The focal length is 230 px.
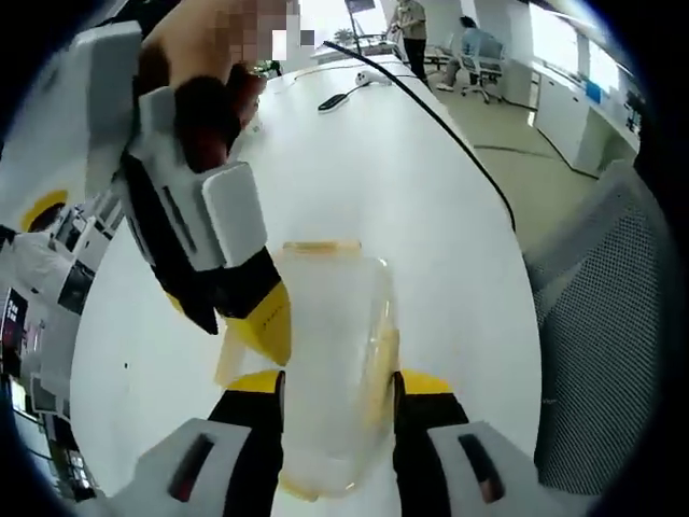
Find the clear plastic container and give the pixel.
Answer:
[334,355]

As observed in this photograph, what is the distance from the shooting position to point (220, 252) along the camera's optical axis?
0.065 metres

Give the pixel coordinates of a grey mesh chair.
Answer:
(614, 323)

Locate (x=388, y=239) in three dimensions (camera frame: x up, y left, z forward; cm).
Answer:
(3.0, -5.2, 25.0)

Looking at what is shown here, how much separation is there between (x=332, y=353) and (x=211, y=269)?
15.6cm

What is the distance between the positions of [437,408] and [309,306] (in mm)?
176

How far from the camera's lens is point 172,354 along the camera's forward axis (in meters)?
0.238

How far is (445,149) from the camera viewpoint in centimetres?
31.6

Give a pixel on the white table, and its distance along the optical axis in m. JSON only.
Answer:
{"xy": [431, 215], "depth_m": 0.254}

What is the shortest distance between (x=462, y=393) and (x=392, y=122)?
471 millimetres

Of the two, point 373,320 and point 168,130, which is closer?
point 168,130

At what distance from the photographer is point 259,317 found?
0.288 feet

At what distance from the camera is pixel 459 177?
0.277 m

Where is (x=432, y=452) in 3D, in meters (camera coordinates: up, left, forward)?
(-0.054, -0.026, 0.046)

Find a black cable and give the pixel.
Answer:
(452, 129)

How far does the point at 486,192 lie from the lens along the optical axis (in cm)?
25.4

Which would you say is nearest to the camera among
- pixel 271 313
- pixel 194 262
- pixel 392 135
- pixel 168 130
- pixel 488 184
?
pixel 168 130

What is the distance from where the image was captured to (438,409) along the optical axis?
70 mm

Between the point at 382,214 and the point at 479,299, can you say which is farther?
the point at 382,214

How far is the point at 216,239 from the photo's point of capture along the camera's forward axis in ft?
0.206

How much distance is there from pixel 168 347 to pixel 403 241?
34.9 cm
